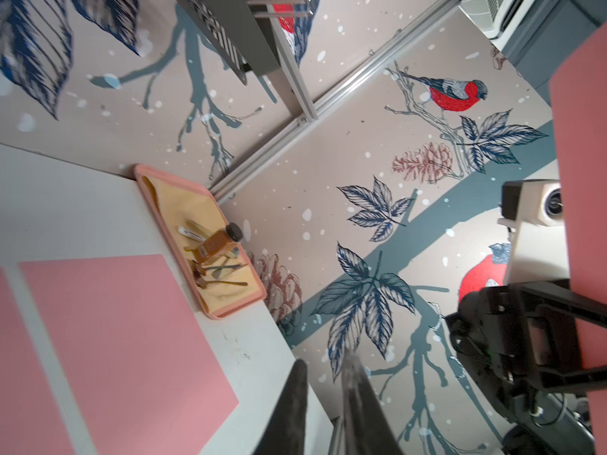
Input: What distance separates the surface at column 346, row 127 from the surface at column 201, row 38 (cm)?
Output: Around 43.8 cm.
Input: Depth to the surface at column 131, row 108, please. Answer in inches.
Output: Roughly 20.0 in.
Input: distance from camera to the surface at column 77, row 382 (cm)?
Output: Close to 30.3 cm.
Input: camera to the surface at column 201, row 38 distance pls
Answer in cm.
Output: I'd estimate 47.1 cm.
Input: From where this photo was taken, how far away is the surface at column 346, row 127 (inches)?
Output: That's 30.4 in.
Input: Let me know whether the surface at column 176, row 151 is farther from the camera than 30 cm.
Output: yes
